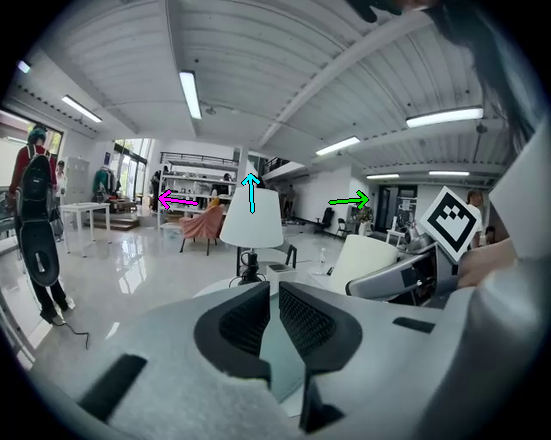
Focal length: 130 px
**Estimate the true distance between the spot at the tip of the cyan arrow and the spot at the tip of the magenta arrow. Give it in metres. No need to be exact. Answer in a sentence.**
Taking depth into account, the spot at the tip of the cyan arrow and the spot at the tip of the magenta arrow are 3.8 metres apart.

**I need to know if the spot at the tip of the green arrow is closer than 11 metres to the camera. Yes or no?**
Yes.

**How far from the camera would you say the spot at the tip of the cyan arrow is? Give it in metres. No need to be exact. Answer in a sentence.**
Relative to the camera, the spot at the tip of the cyan arrow sits at a depth of 5.6 metres.

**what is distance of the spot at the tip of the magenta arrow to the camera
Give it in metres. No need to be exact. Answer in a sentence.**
The distance from the camera to the spot at the tip of the magenta arrow comes out to 2.5 metres.

